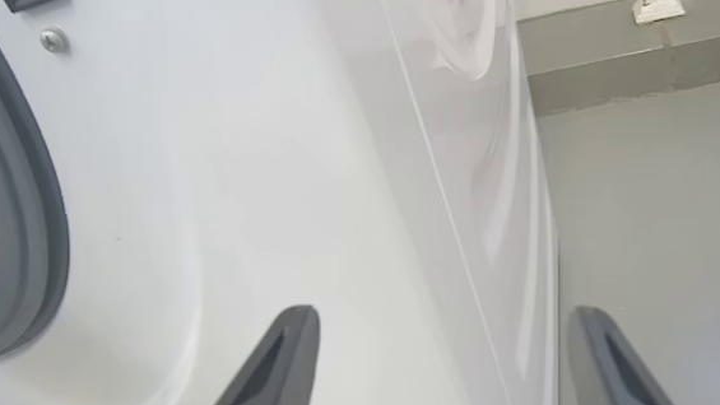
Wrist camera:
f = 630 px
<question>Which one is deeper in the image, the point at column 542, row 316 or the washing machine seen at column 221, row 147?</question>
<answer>The point at column 542, row 316</answer>
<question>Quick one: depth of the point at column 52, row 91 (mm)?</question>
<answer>221 millimetres</answer>
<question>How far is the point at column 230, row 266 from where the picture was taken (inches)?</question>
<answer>8.9 inches</answer>
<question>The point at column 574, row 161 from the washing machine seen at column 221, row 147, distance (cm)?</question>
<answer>69.4 centimetres</answer>
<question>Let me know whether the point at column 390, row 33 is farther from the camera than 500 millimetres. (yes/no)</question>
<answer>No</answer>
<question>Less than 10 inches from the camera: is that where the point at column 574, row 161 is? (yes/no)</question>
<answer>No</answer>
